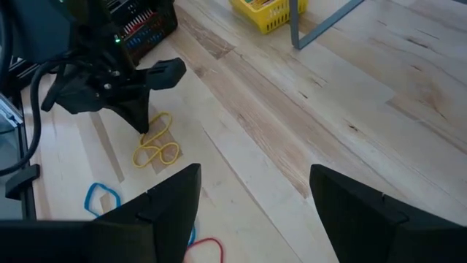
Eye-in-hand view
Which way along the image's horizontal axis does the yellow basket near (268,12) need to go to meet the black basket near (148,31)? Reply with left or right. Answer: Left.
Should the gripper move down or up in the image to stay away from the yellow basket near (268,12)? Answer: Down.
